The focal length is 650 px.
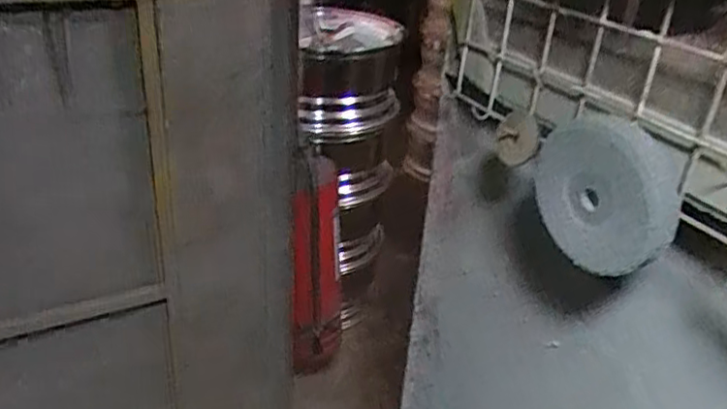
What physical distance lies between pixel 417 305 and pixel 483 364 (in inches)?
4.80

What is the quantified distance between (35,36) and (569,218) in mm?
779

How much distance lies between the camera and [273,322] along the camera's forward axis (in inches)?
55.31

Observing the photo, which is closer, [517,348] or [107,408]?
[517,348]

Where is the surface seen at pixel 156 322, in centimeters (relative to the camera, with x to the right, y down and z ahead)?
(-42.1, 24.0, 131.9)

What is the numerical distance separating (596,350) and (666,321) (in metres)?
0.085

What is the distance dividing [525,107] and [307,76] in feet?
4.046

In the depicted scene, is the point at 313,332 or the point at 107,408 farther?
the point at 313,332

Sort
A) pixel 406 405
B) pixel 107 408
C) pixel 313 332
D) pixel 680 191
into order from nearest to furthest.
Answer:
1. pixel 680 191
2. pixel 406 405
3. pixel 107 408
4. pixel 313 332

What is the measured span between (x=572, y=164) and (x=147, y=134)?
35.40 inches

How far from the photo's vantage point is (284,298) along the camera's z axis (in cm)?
139.6

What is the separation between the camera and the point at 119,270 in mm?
1476

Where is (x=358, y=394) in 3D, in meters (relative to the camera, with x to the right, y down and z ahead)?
(-0.015, 0.527, 1.795)

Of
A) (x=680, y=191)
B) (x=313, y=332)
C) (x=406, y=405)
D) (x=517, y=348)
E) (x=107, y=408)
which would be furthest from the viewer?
(x=313, y=332)

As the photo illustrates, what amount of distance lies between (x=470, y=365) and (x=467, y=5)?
0.427 metres

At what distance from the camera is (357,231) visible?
6.239ft

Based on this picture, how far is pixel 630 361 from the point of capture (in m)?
0.581

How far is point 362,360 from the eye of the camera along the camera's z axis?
1.901 meters

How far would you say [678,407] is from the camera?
1.824 feet

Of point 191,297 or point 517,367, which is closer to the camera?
point 517,367

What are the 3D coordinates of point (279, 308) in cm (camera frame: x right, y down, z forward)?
(-18.2, 22.6, 140.5)

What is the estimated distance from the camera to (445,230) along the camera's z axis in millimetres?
791

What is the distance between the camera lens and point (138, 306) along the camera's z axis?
1.271 m
